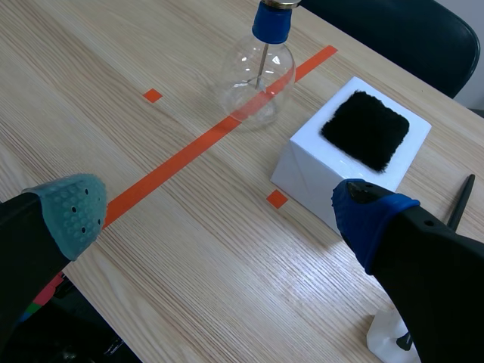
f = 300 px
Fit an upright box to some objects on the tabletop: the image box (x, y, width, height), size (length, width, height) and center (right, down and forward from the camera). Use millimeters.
white box: [271, 77, 160, 156]; [153, 110, 83]; [125, -31, 346] mm

